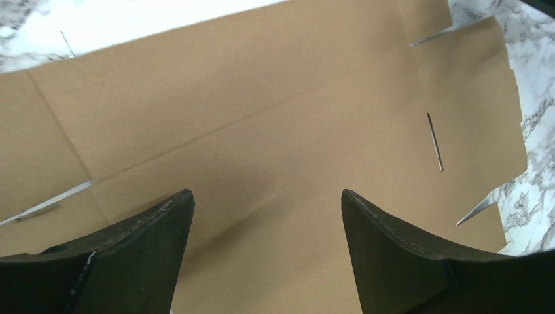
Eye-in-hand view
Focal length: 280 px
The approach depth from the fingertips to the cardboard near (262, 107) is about 65 mm.
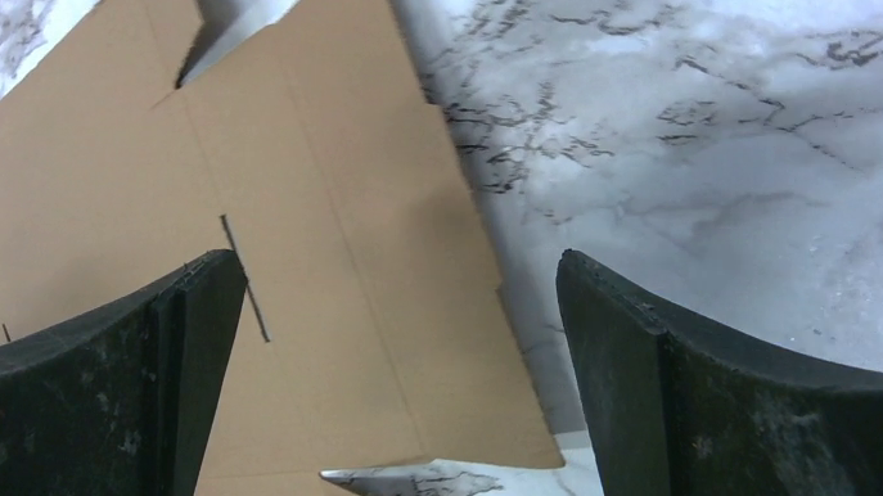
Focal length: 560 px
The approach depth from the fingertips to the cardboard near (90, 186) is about 118 mm.
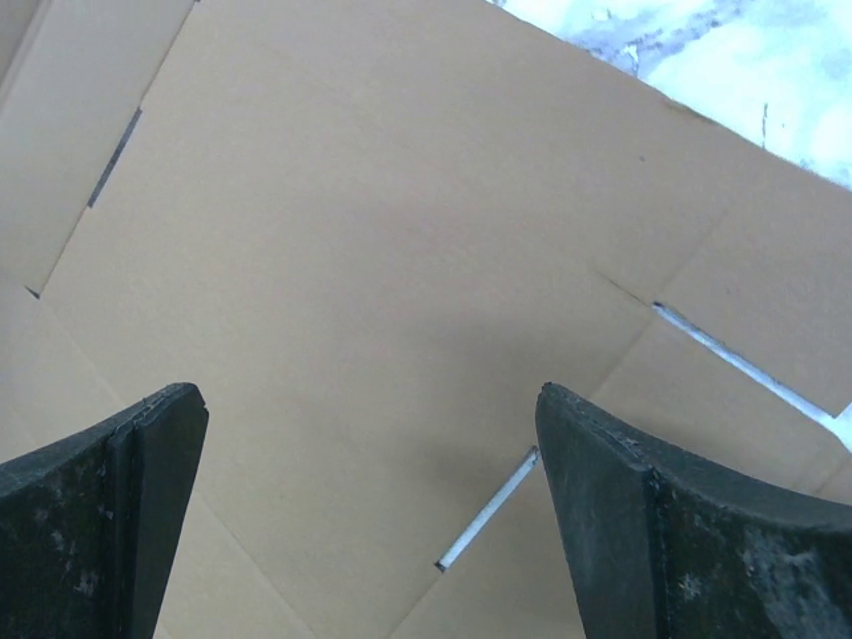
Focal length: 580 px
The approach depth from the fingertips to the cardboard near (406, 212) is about 104 mm.
